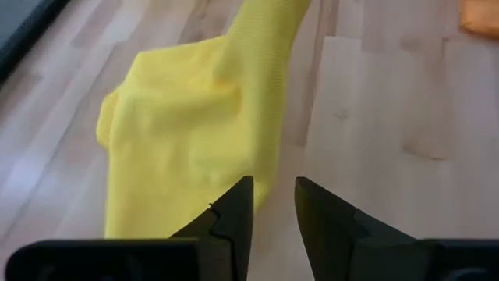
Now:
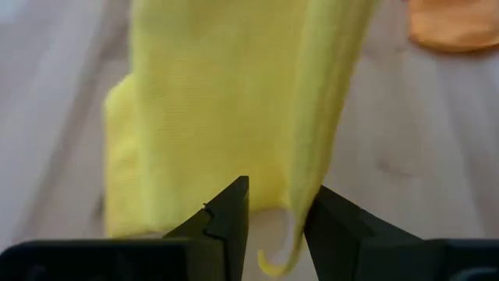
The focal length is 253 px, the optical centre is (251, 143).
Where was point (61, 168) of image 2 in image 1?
hidden
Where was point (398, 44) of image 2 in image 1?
[444, 34]
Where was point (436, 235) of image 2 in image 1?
[460, 216]
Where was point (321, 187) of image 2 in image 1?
on the gripper
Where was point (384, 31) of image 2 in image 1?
[430, 23]
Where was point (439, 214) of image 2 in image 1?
[467, 197]
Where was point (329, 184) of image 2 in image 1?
[352, 162]
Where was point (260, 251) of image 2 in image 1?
[284, 209]
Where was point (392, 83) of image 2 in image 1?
[431, 73]
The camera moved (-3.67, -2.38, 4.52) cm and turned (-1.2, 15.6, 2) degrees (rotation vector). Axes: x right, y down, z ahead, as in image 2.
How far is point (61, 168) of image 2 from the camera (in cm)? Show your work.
Same point in image 1: hidden, so can't triangulate
Depth by eye ≈ 18.8 cm
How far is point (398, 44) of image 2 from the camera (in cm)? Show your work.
Same point in image 1: (444, 34)
Lens distortion: small
With the camera's turn undone = (444, 34) rotated by (1.2, -15.6, -2) degrees = (350, 39)
Shift in x = 350 - 398 = -48 px
Pixels from centre = 350 - 251 = 99 px
Depth = (focal length × move right - pixels from centre × move ahead) / shift = (253 × (-3.67) - 99 × 4.52) / (-48) = (-928.51 - 447.48) / (-48) = -1375.99 / (-48) = 28.7 cm
